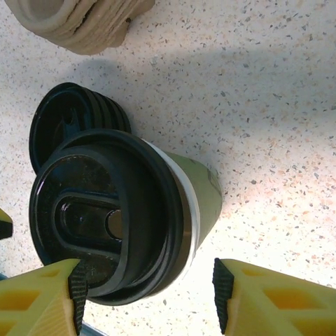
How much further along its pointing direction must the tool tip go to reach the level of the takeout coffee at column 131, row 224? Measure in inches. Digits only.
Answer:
0.9
